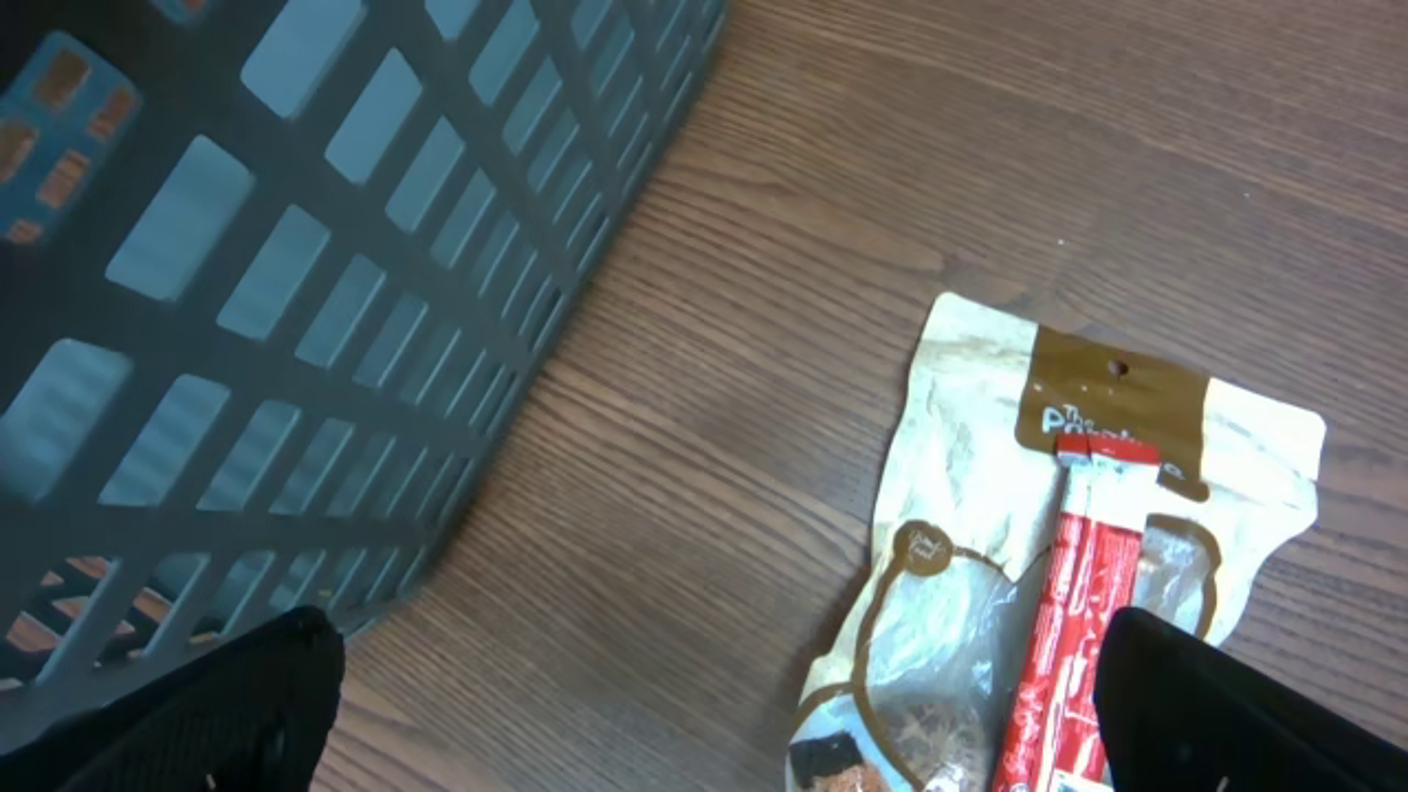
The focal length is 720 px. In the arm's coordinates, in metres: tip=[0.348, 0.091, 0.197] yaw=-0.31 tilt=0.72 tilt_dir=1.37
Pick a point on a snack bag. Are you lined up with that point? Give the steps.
Snack bag: pixel (1019, 383)
Where the gripper would land, going straight down: (750, 607)
Error right in the picture ≈ 0.111 m
Error up in the picture ≈ 0.090 m
Picture right, in the arm's axes = (cos(yaw), sin(yaw)) = (cos(-0.31), sin(-0.31)) = (0.952, -0.305)
Picture up, in the arm's axes = (-sin(yaw), cos(yaw)) = (0.305, 0.952)
Move = error right · picture right + error up · picture up = 0.111 · (0.952, -0.305) + 0.090 · (0.305, 0.952) = (0.133, 0.052) m
Goal = tip + move = (0.348, 0.091) + (0.133, 0.052) = (0.481, 0.143) m
Distance to move = √(0.133² + 0.052²) = 0.143 m
Lined up (within 0.02 m)? 0.143 ≥ 0.02, so no
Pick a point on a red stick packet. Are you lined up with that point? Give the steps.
Red stick packet: pixel (1052, 751)
Where the gripper would land, going straight down: (750, 607)
Error right in the picture ≈ 0.100 m
Error up in the picture ≈ -0.044 m
Picture right, in the arm's axes = (cos(yaw), sin(yaw)) = (cos(-0.31), sin(-0.31)) = (0.952, -0.305)
Picture up, in the arm's axes = (-sin(yaw), cos(yaw)) = (0.305, 0.952)
Move = error right · picture right + error up · picture up = 0.100 · (0.952, -0.305) + (-0.044) · (0.305, 0.952) = (0.082, -0.072) m
Goal = tip + move = (0.348, 0.091) + (0.082, -0.072) = (0.430, 0.019) m
Distance to move = √(0.082² + (-0.072)²) = 0.109 m
Lined up (within 0.02 m)? 0.109 ≥ 0.02, so no
